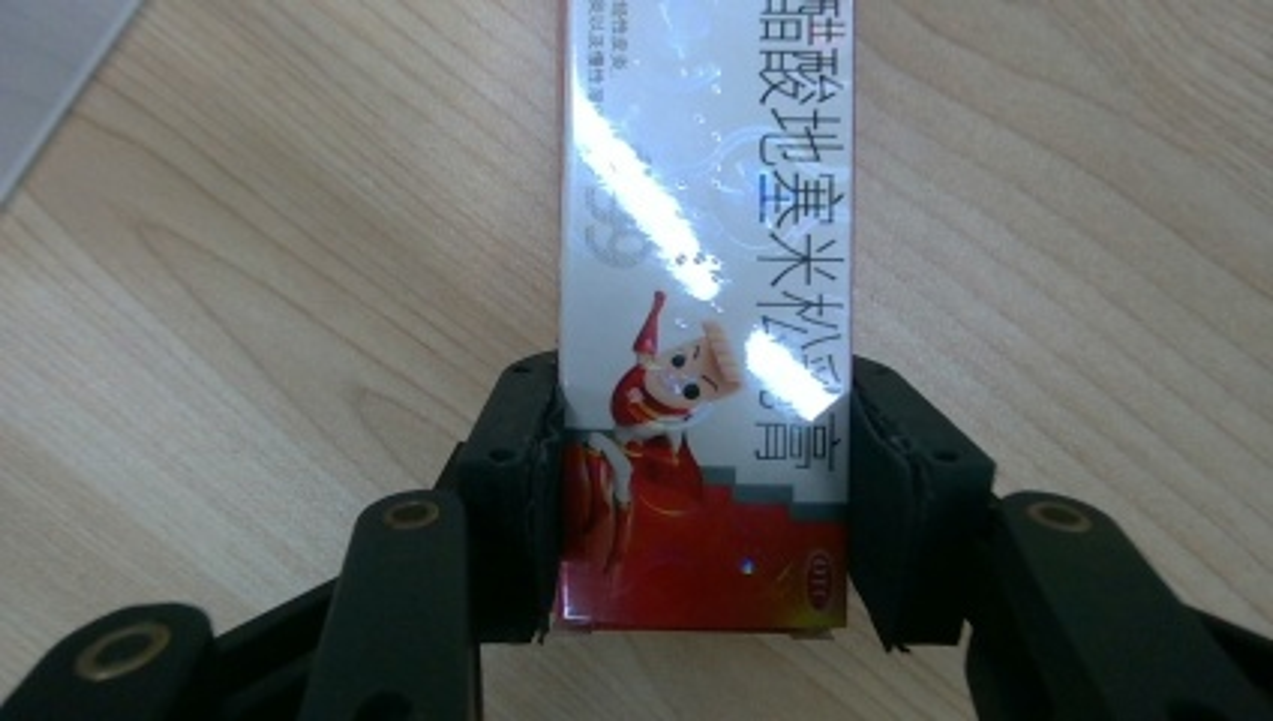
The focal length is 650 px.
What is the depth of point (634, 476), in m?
0.089
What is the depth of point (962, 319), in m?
0.121
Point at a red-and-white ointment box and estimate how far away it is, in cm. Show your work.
Position in the image: (710, 82)
Edges: (564, 312), (849, 316)
Size in pixels = sqrt((849 - 564)^2 + (316 - 312)^2) = 285 px
Physical size ≈ 3.9 cm
Distance from the camera = focal length * physical size / size in pixels = 650 * 3.9 / 285 = 8.9 cm
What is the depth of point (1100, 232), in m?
0.120
